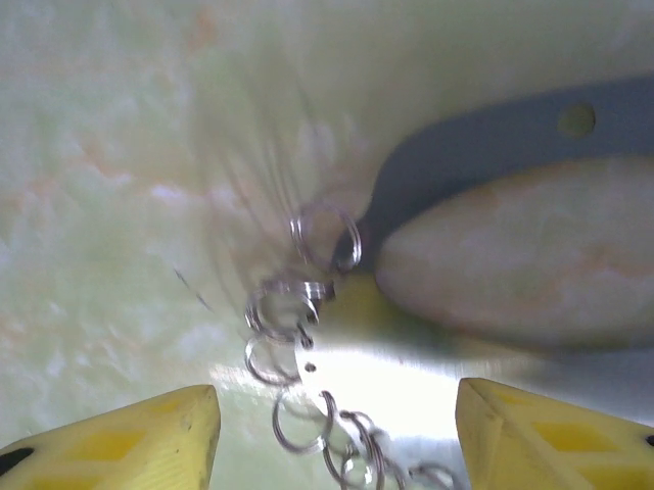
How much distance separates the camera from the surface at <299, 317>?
about 13.6 cm
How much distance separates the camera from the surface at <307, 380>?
about 13.7 cm
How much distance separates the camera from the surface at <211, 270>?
about 14.3 cm
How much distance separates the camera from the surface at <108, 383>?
about 16.2 cm
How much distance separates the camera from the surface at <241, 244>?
about 13.9 cm
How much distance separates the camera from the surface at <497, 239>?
about 11.6 cm
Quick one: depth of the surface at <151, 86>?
about 14.2 cm
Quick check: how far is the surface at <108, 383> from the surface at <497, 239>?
about 15.8 cm
